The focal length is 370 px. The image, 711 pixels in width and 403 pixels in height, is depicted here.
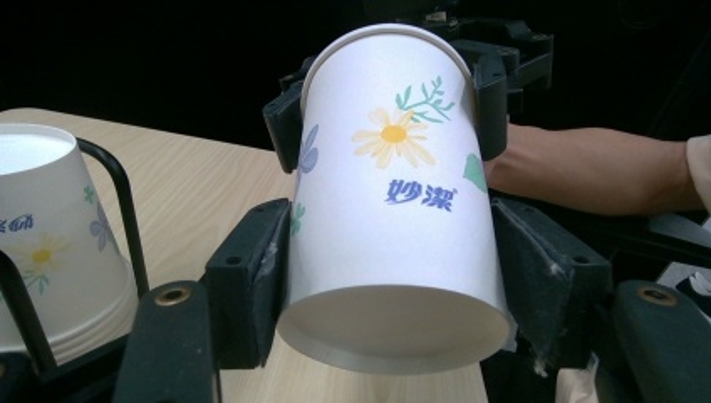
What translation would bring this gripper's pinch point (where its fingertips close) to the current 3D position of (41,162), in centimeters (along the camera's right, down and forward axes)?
(-13.3, -2.3, 2.8)

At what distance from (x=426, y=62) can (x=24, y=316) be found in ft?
0.564

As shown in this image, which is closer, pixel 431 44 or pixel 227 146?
pixel 431 44

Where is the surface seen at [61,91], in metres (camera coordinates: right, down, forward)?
(-0.843, -0.315, 1.031)

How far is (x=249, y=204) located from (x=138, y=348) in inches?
13.92

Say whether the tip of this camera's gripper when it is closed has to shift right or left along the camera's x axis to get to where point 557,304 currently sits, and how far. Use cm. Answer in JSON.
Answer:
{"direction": "right", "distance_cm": 2.9}

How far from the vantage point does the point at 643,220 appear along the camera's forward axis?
351 mm

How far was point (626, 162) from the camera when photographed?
12.84 inches

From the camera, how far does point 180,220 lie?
1.154 feet

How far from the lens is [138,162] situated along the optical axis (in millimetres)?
433

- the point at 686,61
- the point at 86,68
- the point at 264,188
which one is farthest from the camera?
the point at 86,68

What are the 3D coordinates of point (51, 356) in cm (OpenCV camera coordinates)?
(-13.1, 6.6, 15.5)

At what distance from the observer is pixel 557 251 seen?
0.071 metres

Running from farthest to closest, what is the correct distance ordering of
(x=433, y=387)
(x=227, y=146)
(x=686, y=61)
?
1. (x=686, y=61)
2. (x=227, y=146)
3. (x=433, y=387)

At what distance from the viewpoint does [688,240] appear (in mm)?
334

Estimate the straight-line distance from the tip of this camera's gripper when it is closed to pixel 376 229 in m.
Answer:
0.042

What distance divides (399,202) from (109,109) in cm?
122.7

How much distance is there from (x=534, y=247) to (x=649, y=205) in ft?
1.181

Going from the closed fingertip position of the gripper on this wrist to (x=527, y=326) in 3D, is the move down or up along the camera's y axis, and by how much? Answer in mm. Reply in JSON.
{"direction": "down", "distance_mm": 19}

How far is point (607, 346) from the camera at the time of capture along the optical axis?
6.3cm

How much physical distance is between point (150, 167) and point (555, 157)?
0.434 m

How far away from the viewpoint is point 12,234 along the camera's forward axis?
13.8cm

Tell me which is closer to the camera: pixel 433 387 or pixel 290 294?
pixel 290 294

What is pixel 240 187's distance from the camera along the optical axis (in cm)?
42.4

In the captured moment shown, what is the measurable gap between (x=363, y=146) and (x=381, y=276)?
34 millimetres

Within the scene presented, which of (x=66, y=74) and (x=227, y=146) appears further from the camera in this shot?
(x=66, y=74)

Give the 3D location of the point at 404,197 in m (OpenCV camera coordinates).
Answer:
(0.010, -0.001, 0.074)
